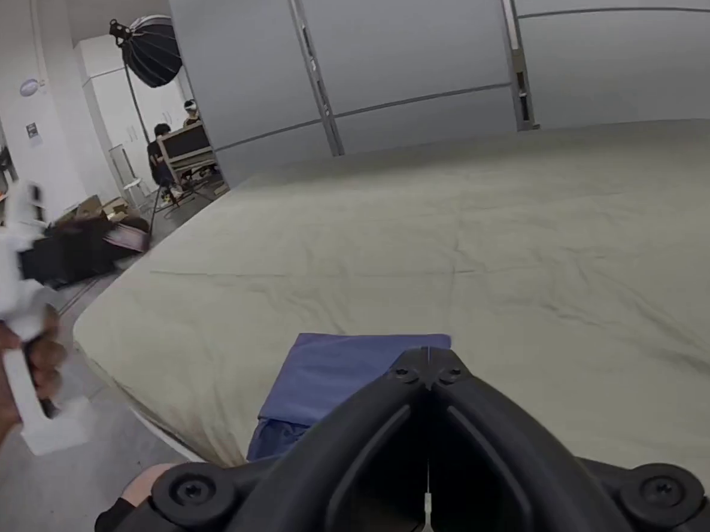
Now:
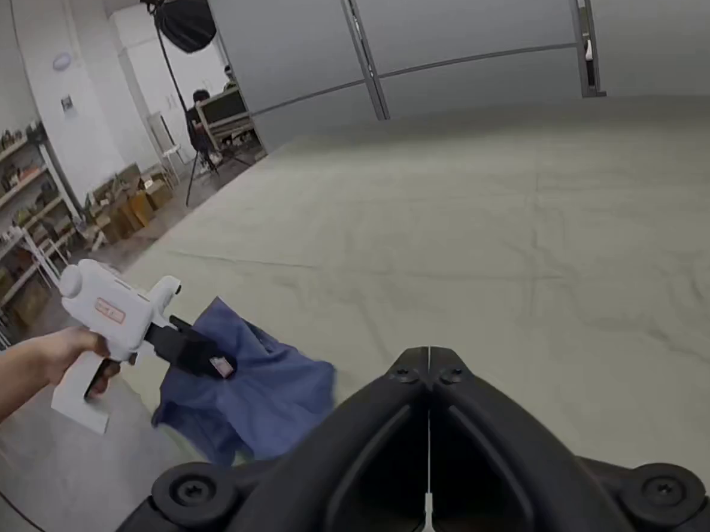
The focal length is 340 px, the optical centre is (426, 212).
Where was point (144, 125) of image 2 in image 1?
[106, 157]
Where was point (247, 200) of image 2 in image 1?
[217, 227]
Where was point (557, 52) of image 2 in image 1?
[493, 91]
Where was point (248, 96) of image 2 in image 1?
[212, 131]
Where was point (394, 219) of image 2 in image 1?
[346, 237]
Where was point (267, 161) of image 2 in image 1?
[232, 193]
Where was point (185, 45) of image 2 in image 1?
[149, 79]
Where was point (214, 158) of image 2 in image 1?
[175, 192]
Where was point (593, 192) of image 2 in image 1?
[508, 208]
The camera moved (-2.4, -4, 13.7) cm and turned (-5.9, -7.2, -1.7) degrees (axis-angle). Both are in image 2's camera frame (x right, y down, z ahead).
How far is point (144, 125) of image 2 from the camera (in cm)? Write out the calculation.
In image 1: (106, 157)
Lens distortion: too large to triangulate
Estimated depth ≈ 428.3 cm
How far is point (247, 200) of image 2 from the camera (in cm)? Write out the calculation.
In image 1: (217, 227)
Lens distortion: too large to triangulate
Estimated depth ≈ 92.0 cm
